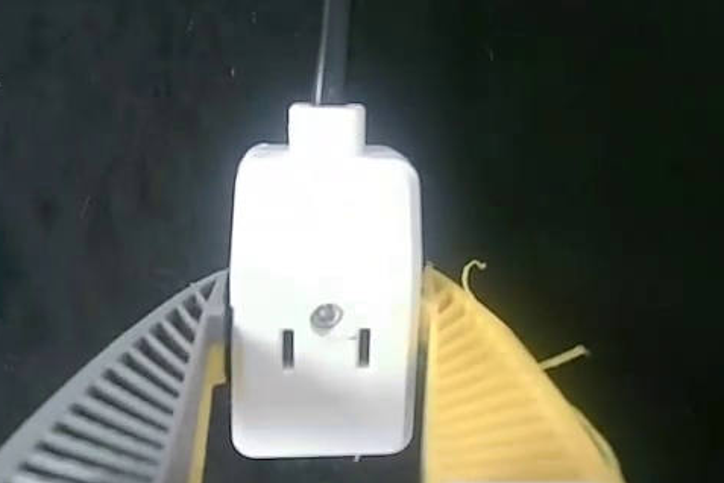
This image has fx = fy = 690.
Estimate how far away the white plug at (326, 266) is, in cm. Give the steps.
Physical size ~ 5.8 cm
Endpoints: (326, 107), (326, 456)
Size in the image = 456 - 107 = 349 px
Depth = focal length * physical size / size in the image = 690 * 5.8 / 349 = 11.5 cm
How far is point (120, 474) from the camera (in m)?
0.08
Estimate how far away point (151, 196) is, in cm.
14.9
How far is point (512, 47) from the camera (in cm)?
14.2
